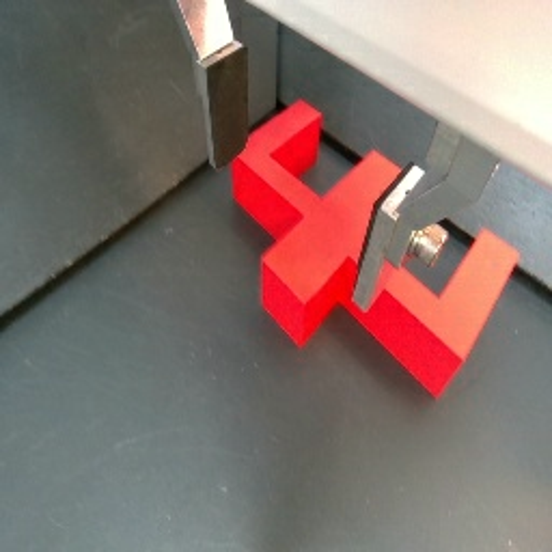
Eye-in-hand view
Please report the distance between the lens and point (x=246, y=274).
About 8.0 inches from the camera.
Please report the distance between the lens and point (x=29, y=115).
About 7.1 inches from the camera.
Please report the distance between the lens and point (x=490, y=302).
About 6.3 inches from the camera.
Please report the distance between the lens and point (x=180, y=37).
About 9.0 inches from the camera.
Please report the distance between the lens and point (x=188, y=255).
About 8.2 inches from the camera.
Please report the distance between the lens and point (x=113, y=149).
About 8.1 inches from the camera.
